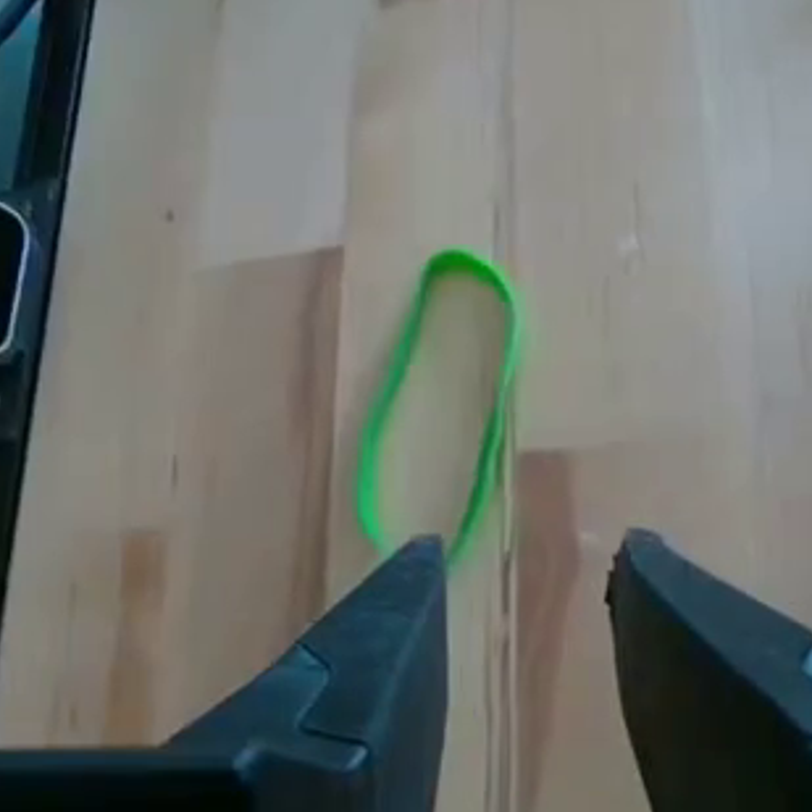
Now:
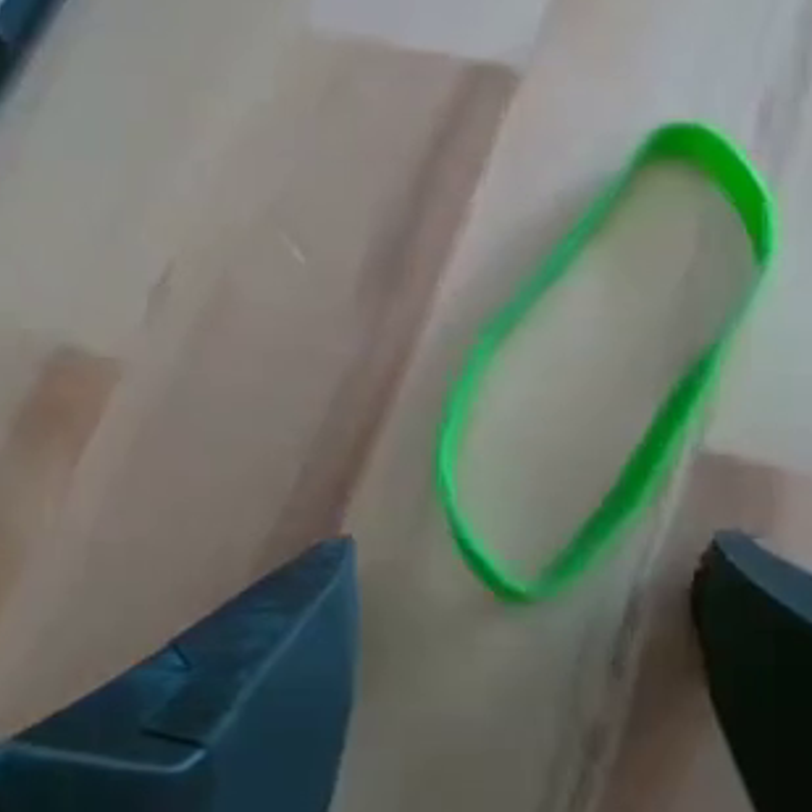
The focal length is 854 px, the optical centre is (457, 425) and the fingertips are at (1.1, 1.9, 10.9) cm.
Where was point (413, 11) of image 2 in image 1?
[266, 228]
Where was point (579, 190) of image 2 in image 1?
[397, 312]
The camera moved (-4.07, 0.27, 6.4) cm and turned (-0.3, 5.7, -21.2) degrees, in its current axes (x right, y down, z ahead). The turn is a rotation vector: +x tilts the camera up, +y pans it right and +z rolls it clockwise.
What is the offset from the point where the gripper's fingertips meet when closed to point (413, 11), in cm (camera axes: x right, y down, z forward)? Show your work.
In image 1: (266, 228)
Lens distortion: small
With the camera's turn undone = (266, 228) rotated by (0.3, -5.7, 21.2) degrees = (264, 146)
Shift in x = 264 - 413 = -149 px
Pixels from centre = 264 - 457 = -193 px
Depth = (focal length * move right - pixels from centre * move ahead) / shift = (854 * (-4.07) - (-193) * 6.4) / (-149) = (-3475.78 - (-1235.2)) / (-149) = -2240.58 / (-149) = 15.0 cm
Right of the camera = (x - centre x) * depth / focal length = (413 - 457) * 15.0 / 854 = -0.8 cm
Down from the camera = (y - centre y) * depth / focal length = (11 - 425) * 15.0 / 854 = -7.3 cm
From the fingertips = (right, down, depth) - fingertips = (-0.8, -7.3, 15.0) - (1.1, 1.9, 10.9) = (-1.9, -9.2, 4.1) cm
Between the fingers? no
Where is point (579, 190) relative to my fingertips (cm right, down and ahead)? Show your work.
In image 1: (397, 312)
Lens distortion: small
With the camera's turn undone = (397, 312) rotated by (0.3, -5.7, 21.2) degrees = (359, 277)
Shift in x = 359 - 579 = -220 px
Pixels from centre = 359 - 457 = -98 px
Depth = (focal length * move right - pixels from centre * move ahead) / shift = (854 * (-4.07) - (-98) * 6.4) / (-220) = (-3475.78 - (-627.2)) / (-220) = -2848.58 / (-220) = 12.9 cm
Right of the camera = (x - centre x) * depth / focal length = (579 - 457) * 12.9 / 854 = 1.8 cm
Down from the camera = (y - centre y) * depth / focal length = (190 - 425) * 12.9 / 854 = -3.5 cm
From the fingertips = (right, down, depth) - fingertips = (1.8, -3.5, 12.9) - (1.1, 1.9, 10.9) = (0.7, -5.4, 2.0) cm
Between the fingers? no
